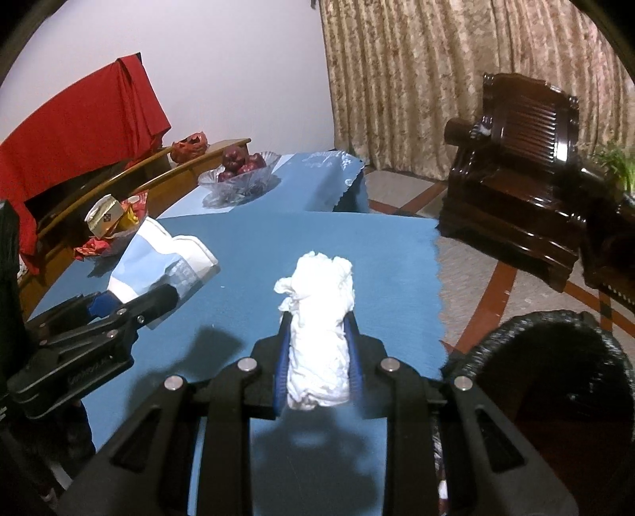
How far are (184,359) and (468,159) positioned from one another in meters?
1.31

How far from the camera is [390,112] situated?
71.01 inches

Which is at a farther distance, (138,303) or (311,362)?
(138,303)

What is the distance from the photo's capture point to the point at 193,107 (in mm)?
1349

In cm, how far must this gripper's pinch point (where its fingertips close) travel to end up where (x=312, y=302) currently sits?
2.3

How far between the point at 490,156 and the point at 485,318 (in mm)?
1084

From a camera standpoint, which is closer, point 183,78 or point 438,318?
point 438,318

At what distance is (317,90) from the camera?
1995 mm

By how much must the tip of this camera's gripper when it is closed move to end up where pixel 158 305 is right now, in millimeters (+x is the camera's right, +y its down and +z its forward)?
(-105, -7, 2)

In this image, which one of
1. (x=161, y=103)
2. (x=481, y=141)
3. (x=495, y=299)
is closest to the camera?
(x=495, y=299)

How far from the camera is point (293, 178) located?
0.75 meters

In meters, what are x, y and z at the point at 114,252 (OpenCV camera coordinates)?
(-0.570, -0.022, 0.505)

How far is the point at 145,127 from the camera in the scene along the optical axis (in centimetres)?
92.9

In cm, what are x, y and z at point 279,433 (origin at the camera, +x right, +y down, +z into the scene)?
(-3.8, 17.0, 19.4)

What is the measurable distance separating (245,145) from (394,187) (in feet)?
3.80

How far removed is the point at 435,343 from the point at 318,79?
8.347 feet

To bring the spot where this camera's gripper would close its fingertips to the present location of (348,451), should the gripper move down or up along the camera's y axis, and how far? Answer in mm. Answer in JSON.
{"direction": "down", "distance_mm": 138}

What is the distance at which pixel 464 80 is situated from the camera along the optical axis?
3.849 feet

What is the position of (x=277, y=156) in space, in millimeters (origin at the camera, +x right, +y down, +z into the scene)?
(-130, -329, 718)

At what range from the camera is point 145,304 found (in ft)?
0.40

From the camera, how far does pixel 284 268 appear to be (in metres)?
0.39

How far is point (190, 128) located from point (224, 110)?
12.04 inches

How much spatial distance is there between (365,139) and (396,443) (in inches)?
97.73

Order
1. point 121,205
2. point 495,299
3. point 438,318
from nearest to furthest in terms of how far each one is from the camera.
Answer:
point 438,318, point 121,205, point 495,299

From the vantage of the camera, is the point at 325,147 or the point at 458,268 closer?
the point at 458,268

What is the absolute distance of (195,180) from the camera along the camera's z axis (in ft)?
4.07

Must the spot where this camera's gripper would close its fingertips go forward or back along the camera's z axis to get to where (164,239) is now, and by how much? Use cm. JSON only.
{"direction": "forward", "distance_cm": 3.7}
